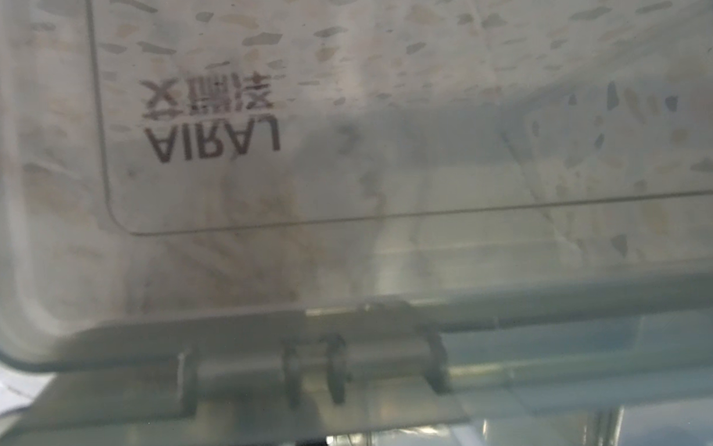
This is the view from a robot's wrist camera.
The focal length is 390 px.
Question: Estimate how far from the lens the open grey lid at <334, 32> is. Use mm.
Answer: 93 millimeters.

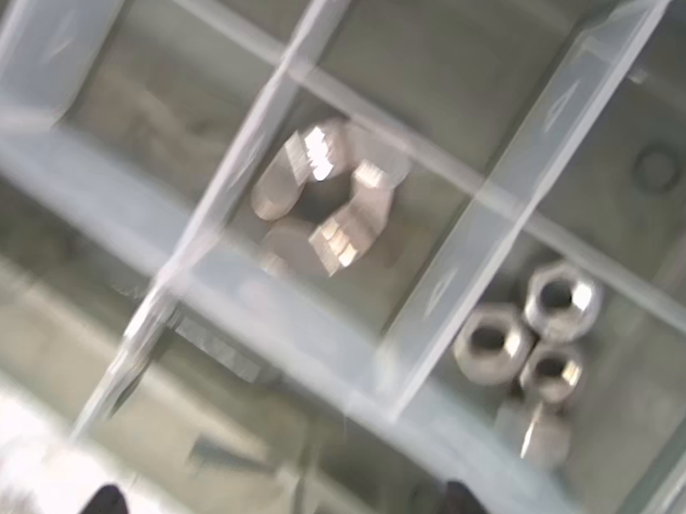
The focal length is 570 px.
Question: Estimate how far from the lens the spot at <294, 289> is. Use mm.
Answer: 212 millimeters.

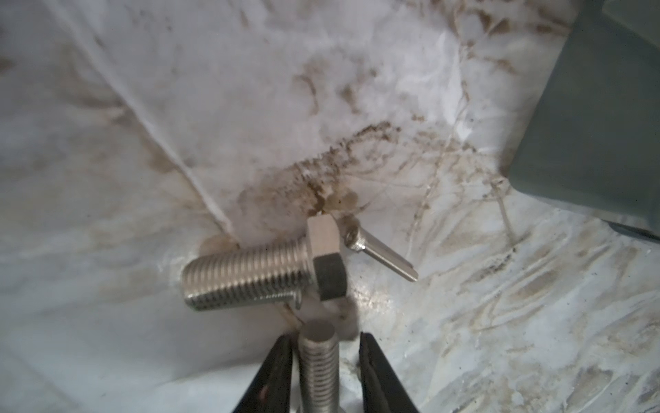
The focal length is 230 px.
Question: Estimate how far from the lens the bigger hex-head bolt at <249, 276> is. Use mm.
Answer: 72 millimeters.

